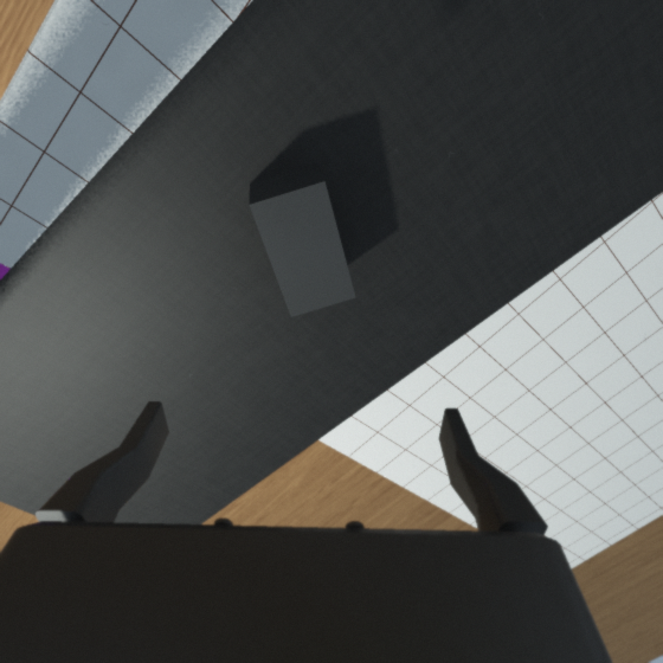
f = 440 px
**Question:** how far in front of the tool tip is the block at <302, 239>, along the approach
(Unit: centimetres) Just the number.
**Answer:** 14.6

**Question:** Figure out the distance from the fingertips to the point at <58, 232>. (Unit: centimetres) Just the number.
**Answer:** 24.6

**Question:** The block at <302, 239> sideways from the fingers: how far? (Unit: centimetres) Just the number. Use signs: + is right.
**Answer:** -1.0

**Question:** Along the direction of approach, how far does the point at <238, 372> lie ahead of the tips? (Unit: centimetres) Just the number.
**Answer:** 18.5

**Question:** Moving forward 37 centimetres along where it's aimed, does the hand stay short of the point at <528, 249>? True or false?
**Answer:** False

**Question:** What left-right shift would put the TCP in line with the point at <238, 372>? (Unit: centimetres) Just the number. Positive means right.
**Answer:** -7.3

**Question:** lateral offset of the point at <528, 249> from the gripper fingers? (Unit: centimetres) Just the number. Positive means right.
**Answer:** +17.0

